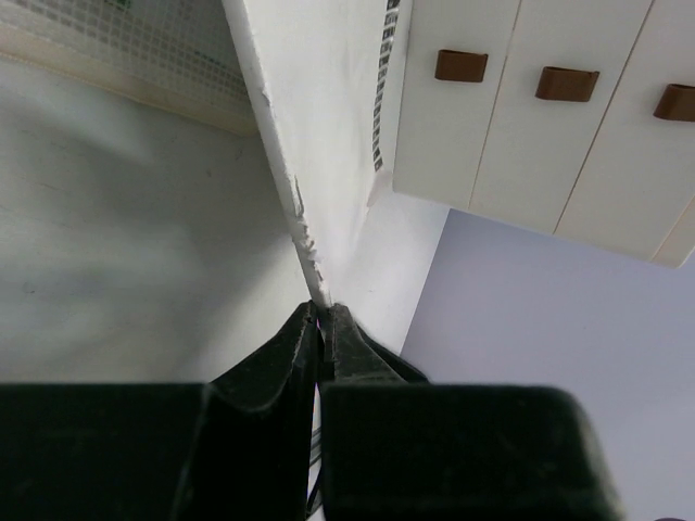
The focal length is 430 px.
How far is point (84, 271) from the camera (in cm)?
13.8
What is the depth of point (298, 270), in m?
0.287
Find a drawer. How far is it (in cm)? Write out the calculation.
Pixel: (539, 138)
Edge pixels: (500, 89), (600, 117)
Span in the image = √((600 − 500)² + (117 − 89)²) = 104 px
Physical span ≈ 7.4 cm
Distance from the camera = focal length × physical span / span in the image = 430 × 7.4 / 104 = 30.6 cm
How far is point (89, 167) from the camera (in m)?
0.128
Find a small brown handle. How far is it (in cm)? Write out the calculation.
Pixel: (677, 105)
Edge pixels: (674, 119), (677, 83)
Span in the image = √((677 − 674)² + (119 − 83)²) = 36 px
Physical span ≈ 2.2 cm
Distance from the camera = focal length × physical span / span in the image = 430 × 2.2 / 36 = 26.3 cm
